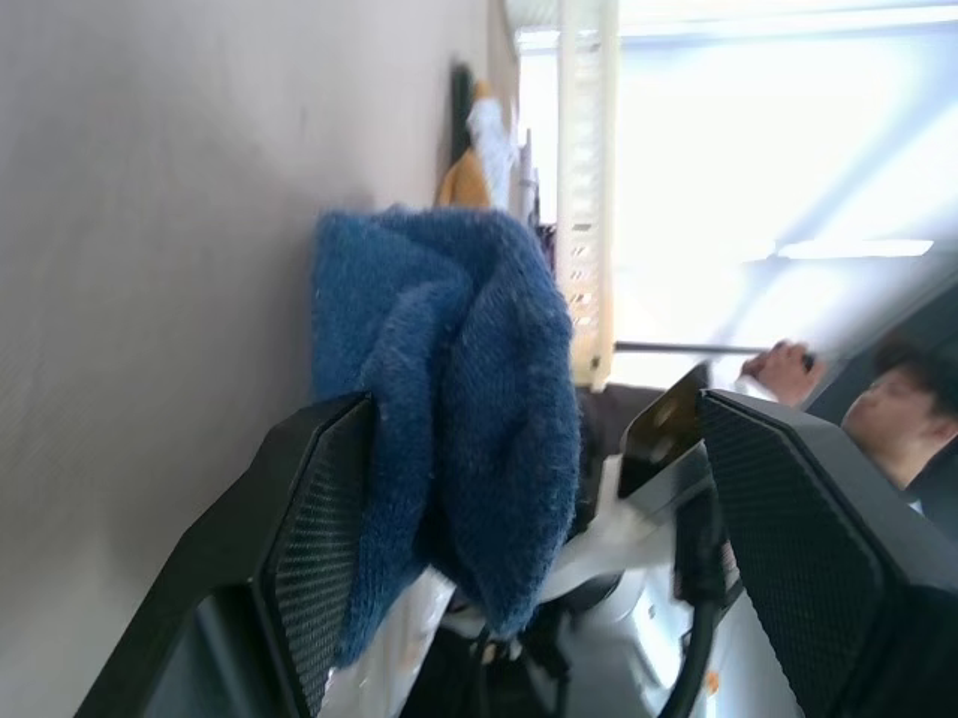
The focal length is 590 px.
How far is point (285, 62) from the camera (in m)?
0.129
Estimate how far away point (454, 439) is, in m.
0.111
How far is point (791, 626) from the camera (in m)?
0.074
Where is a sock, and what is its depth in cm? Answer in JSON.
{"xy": [449, 436], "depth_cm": 11.1}
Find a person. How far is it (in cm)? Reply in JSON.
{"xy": [898, 406], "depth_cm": 94.7}
